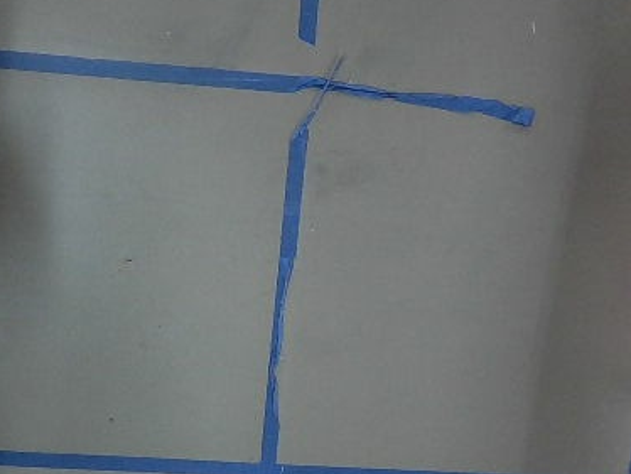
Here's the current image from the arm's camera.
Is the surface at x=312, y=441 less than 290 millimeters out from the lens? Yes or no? No
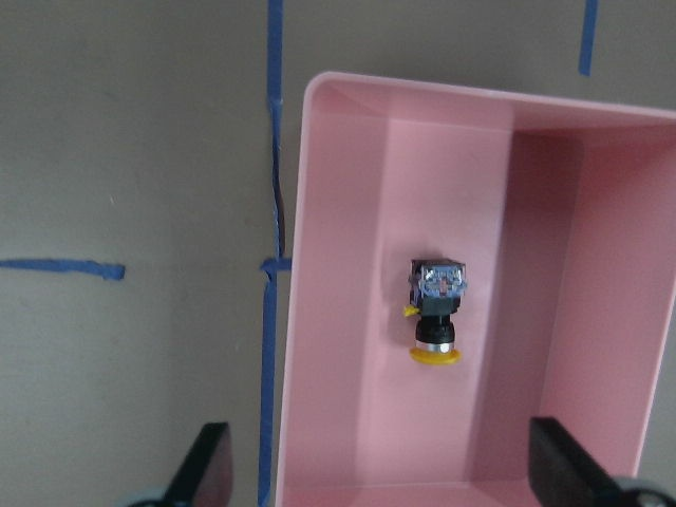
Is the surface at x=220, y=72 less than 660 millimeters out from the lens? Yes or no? Yes
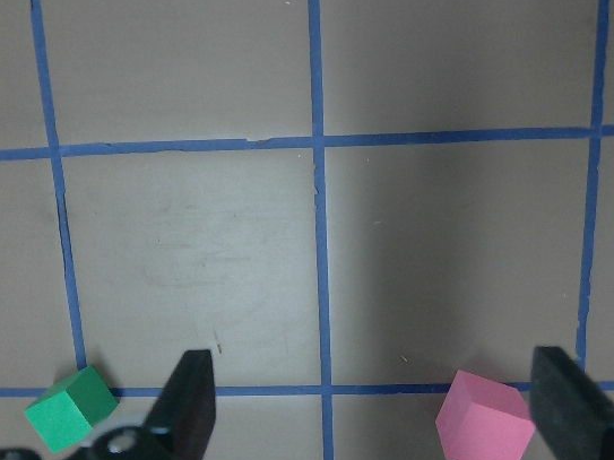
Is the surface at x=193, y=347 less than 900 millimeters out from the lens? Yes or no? Yes
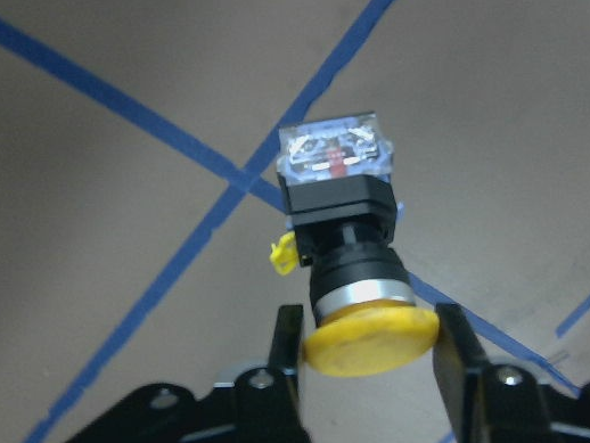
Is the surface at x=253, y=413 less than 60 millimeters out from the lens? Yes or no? No
